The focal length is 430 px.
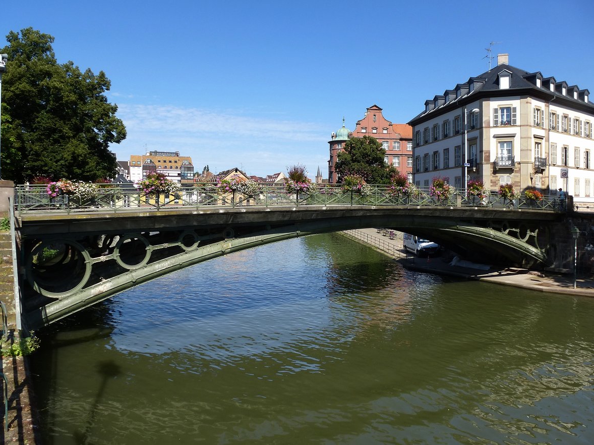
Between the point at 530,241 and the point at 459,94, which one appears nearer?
the point at 530,241

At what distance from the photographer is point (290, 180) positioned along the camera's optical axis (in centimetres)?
1873

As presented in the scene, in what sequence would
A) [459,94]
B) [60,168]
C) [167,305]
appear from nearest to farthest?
[167,305]
[60,168]
[459,94]

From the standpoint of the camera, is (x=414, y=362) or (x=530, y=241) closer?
(x=414, y=362)

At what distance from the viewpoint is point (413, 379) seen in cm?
1409

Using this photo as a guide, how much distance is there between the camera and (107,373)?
14.0 m

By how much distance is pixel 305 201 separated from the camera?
1866 cm

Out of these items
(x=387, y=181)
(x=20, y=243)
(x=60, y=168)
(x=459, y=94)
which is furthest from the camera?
(x=387, y=181)

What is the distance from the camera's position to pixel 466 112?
4241 cm

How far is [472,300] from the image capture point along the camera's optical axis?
24497 millimetres

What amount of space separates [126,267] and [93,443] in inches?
228

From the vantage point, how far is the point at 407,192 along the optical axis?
22.6 meters

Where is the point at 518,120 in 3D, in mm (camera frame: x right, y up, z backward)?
(20359, 9414, -39560)

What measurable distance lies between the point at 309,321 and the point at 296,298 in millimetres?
4413

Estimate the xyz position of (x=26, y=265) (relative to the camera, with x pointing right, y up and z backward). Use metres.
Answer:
(-7.88, -1.25, -12.43)

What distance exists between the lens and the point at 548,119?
134 feet

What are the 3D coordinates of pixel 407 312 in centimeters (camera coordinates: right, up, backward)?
(563, -462, -2195)

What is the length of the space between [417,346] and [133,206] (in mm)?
12053

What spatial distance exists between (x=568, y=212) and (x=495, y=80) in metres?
18.7

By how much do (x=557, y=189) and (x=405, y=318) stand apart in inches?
1160

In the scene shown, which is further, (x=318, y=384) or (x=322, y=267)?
(x=322, y=267)

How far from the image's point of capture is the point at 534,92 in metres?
39.1

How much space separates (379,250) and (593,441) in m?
34.3
